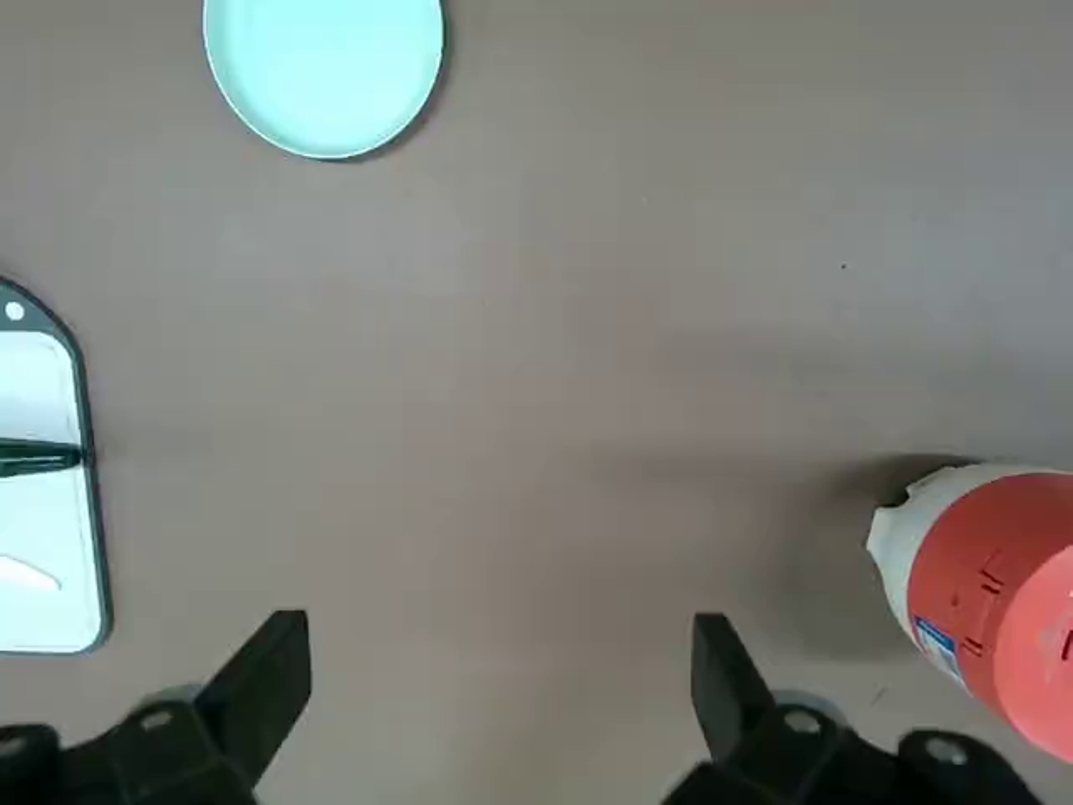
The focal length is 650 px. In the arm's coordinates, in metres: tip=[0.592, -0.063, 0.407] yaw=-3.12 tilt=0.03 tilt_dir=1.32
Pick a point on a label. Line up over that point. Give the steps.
Label: pixel (936, 644)
Going straight down, the gripper lands at: (541, 396)
Offset right in the image ≈ 0.283 m
Offset up in the image ≈ -0.164 m
Image right, in the arm's axes = (cos(yaw), sin(yaw)) = (cos(-3.12), sin(-3.12)) = (-1.000, -0.022)
Image up, in the arm's axes = (-sin(yaw), cos(yaw)) = (0.022, -1.000)
Move = offset right * image right + offset up * image up = 0.283 * (-1.000, -0.022) + (-0.164) * (0.022, -1.000) = (-0.287, 0.158) m
Goal = tip + move = (0.592, -0.063) + (-0.287, 0.158) = (0.305, 0.095) m
Length of the move = sqrt((-0.287)^2 + 0.158^2) = 0.328 m
Lined up to begin with (within 0.02 m)? 0.328 >= 0.02, so no
